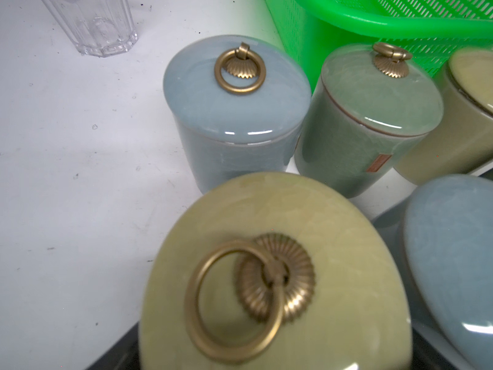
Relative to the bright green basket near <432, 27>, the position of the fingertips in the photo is lower.
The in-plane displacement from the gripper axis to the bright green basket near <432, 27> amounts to 11.9 centimetres right and 11.3 centimetres up.
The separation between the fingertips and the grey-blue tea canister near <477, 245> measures 8.2 centimetres.
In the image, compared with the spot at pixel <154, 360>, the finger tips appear higher.
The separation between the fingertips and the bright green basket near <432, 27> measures 20.4 centimetres.
